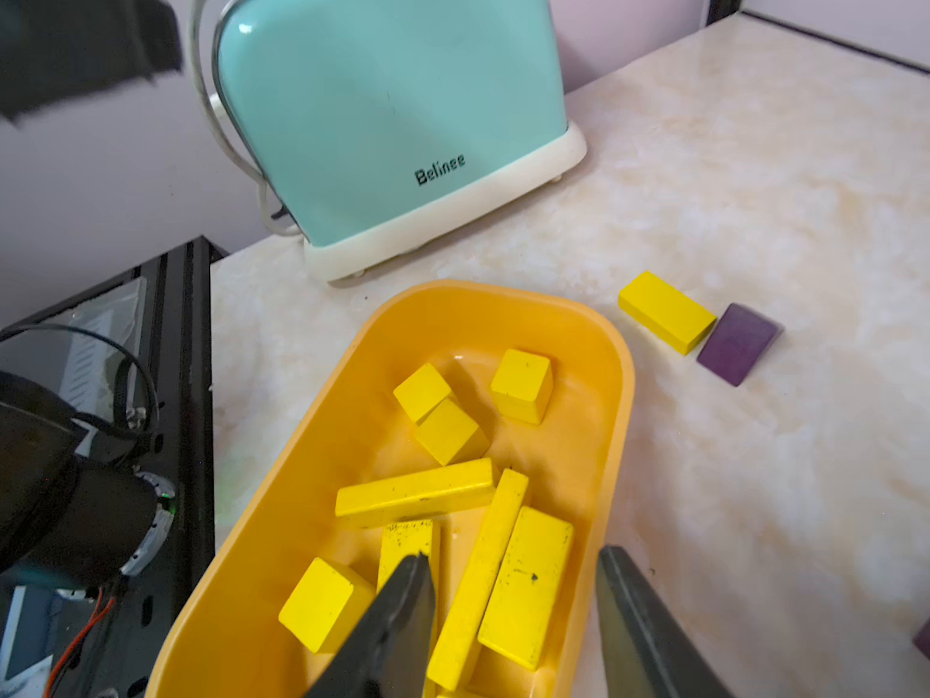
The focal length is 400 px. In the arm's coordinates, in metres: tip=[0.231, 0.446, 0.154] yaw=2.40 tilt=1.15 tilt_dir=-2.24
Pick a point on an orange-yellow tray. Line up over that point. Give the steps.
Orange-yellow tray: pixel (234, 667)
Spot straight below the gripper: (554, 631)
Offset right in the picture: about -0.149 m
Offset up in the picture: about -0.012 m
Picture right, in the arm's axes = (cos(yaw), sin(yaw)) = (cos(2.40), sin(2.40)) = (-0.737, 0.675)
Picture up, in the arm's axes = (-sin(yaw), cos(yaw)) = (-0.675, -0.737)
Move = offset right * picture right + offset up * picture up = -0.149 * (-0.737, 0.675) + (-0.012) * (-0.675, -0.737) = (0.118, -0.092) m
New position = tip + move = (0.231, 0.446) + (0.118, -0.092) = (0.349, 0.354) m
Length of the move = sqrt(0.118^2 + (-0.092)^2) = 0.150 m
Already lined up (within 0.02 m)? 0.150 >= 0.02, so no
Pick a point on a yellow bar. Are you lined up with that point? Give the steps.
Yellow bar: pixel (453, 654)
Spot straight below the gripper: (554, 631)
Offset right in the picture: about -0.045 m
Offset up in the picture: about -0.007 m
Picture right, in the arm's axes = (cos(yaw), sin(yaw)) = (cos(2.40), sin(2.40)) = (-0.737, 0.675)
Picture up, in the arm's axes = (-sin(yaw), cos(yaw)) = (-0.675, -0.737)
Move = offset right * picture right + offset up * picture up = -0.045 * (-0.737, 0.675) + (-0.007) * (-0.675, -0.737) = (0.038, -0.025) m
New position = tip + move = (0.231, 0.446) + (0.038, -0.025) = (0.269, 0.421) m
Length of the move = sqrt(0.038^2 + (-0.025)^2) = 0.045 m
Lined up (within 0.02 m)? 0.045 >= 0.02, so no
